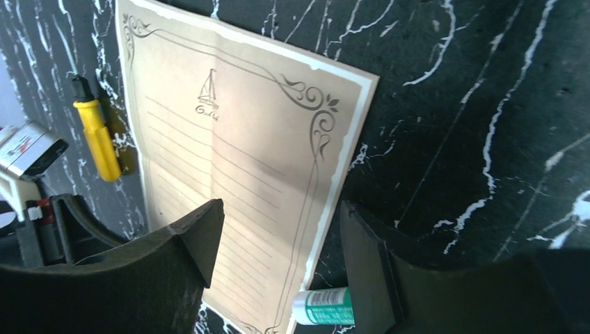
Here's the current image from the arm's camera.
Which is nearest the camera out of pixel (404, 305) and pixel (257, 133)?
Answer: Pixel (404, 305)
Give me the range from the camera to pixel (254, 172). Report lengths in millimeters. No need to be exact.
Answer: Approximately 182 mm
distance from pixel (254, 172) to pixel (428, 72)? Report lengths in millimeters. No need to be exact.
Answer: Approximately 110 mm
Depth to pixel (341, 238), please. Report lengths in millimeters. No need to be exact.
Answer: Approximately 150 mm
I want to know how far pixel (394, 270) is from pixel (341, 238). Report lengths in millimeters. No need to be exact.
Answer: Approximately 78 mm
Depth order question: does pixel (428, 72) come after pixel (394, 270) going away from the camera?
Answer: Yes
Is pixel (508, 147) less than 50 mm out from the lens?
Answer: No
